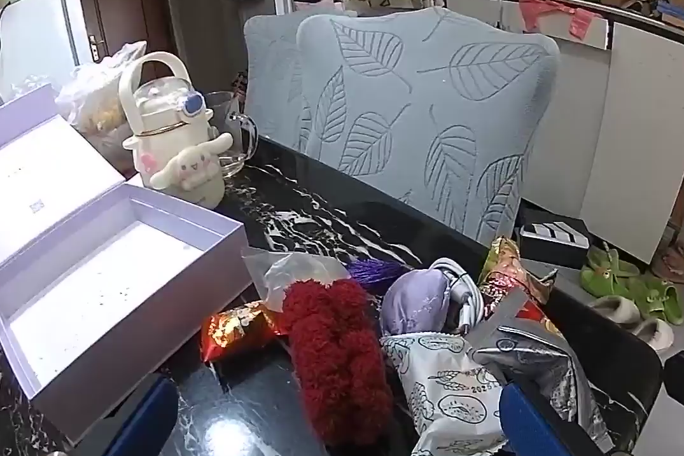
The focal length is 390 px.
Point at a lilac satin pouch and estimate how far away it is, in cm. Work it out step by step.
Position in the image: (415, 303)
Edges: (382, 302), (449, 300)
Apparent span = √((449 − 382)² + (302 − 300)²) = 67 px
True span ≈ 4.5 cm
Depth = focal length × true span ÷ apparent span = 390 × 4.5 ÷ 67 = 26.2 cm
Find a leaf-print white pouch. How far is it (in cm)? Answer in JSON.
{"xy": [450, 392], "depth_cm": 19.5}
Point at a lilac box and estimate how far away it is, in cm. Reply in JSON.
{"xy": [97, 274], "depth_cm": 37.2}
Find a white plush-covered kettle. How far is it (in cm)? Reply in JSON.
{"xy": [175, 151], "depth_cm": 37.2}
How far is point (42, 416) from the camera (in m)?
0.237
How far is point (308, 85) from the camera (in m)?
0.630
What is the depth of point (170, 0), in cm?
288.8
